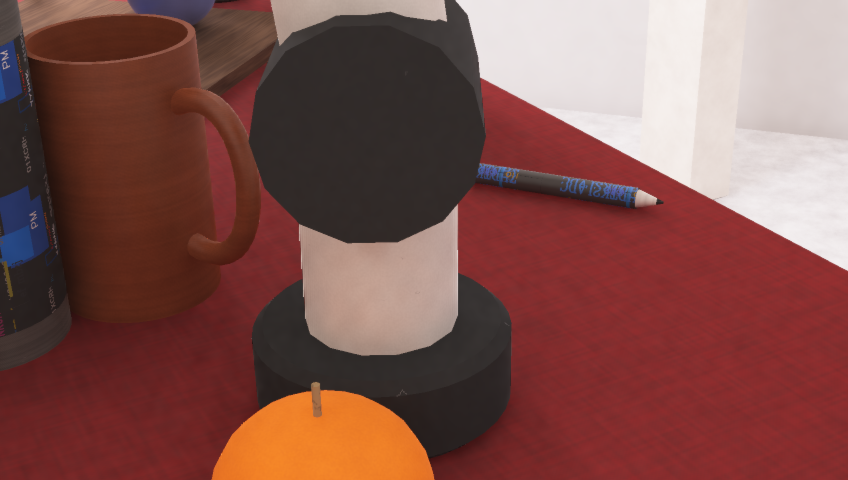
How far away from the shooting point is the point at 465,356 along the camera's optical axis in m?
0.422

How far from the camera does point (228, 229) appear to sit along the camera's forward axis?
1.961 feet

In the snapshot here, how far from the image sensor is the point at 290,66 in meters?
0.365

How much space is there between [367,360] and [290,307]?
0.049 m

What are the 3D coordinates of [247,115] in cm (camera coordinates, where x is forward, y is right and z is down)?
(74.2, -10.8, -7.6)

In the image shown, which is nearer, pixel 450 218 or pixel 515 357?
pixel 450 218

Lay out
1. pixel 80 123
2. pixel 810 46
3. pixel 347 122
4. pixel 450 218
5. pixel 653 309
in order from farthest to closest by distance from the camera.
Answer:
pixel 810 46 > pixel 653 309 > pixel 80 123 > pixel 450 218 > pixel 347 122

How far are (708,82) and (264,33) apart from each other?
1934 mm

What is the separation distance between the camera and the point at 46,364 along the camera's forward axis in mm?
488

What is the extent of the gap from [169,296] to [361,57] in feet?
0.640

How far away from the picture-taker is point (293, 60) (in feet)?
1.194

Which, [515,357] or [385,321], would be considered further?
[515,357]

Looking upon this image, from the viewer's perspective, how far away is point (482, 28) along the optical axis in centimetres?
333.1

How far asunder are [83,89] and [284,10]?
0.419ft

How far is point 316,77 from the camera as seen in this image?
0.366m

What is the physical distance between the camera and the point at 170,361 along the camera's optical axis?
488 mm

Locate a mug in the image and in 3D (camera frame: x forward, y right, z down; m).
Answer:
(136,165), at (0.487, -0.115, -0.030)

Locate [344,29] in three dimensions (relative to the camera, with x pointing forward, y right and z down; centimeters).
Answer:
(36.0, -2.4, -6.2)
